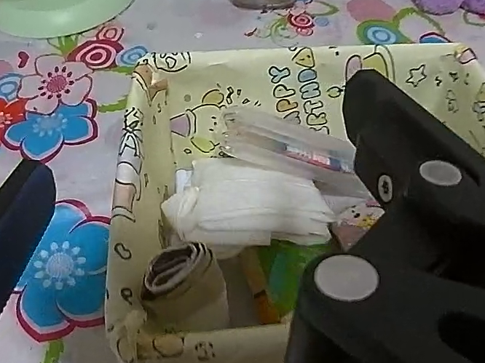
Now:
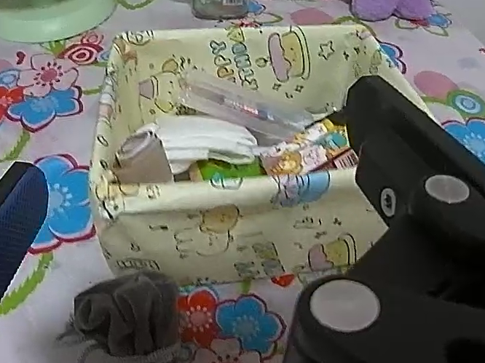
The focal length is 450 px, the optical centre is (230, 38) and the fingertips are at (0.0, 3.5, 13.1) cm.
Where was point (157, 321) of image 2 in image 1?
out of view
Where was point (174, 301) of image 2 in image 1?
out of view
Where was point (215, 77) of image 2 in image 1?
[274, 115]
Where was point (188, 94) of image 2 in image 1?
[239, 141]
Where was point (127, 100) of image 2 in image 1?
[156, 152]
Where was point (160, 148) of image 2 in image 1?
[209, 266]
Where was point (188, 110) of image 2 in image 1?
[237, 160]
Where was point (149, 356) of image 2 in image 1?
out of view
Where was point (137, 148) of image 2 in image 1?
[177, 276]
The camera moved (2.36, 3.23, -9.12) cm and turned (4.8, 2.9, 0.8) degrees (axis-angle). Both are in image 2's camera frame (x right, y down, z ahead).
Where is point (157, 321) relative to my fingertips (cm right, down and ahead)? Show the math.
Same point in image 1: out of view, so can't triangulate
Depth ≈ 18.6 cm
Right of the camera ≈ -3.6 cm
Down from the camera ≈ 13.8 cm
Offset = (right, down, depth) - fingertips = (-3.6, 13.8, 18.6) - (0.0, 3.5, 13.1) = (-3.6, 10.3, 5.5) cm
Between the fingers? no
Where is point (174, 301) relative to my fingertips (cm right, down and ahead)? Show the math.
Same point in image 1: out of view, so can't triangulate
Depth ≈ 19.5 cm
Right of the camera ≈ -2.8 cm
Down from the camera ≈ 13.1 cm
Offset = (right, down, depth) - fingertips = (-2.8, 13.1, 19.5) - (0.0, 3.5, 13.1) = (-2.8, 9.6, 6.4) cm
Between the fingers? no
